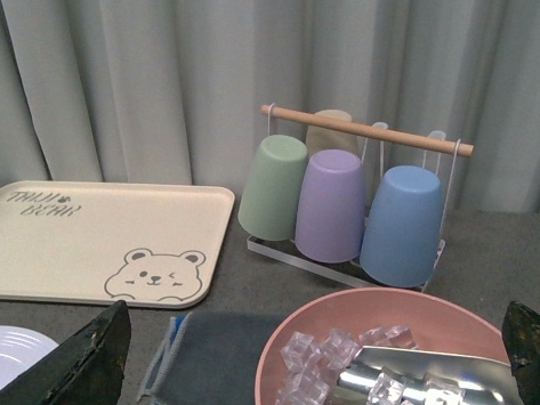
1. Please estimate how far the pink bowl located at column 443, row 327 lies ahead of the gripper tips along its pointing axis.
I'd say 7.9 in.
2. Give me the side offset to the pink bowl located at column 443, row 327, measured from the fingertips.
Probably 5.3 in right.
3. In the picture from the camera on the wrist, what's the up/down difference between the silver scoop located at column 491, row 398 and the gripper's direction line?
7.2 in down.
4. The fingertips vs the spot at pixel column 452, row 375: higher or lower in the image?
The fingertips are higher in the image.
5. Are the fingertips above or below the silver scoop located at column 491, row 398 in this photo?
The fingertips appear above the silver scoop located at column 491, row 398 in the photo.
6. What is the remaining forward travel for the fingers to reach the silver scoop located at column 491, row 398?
4.6 in more.
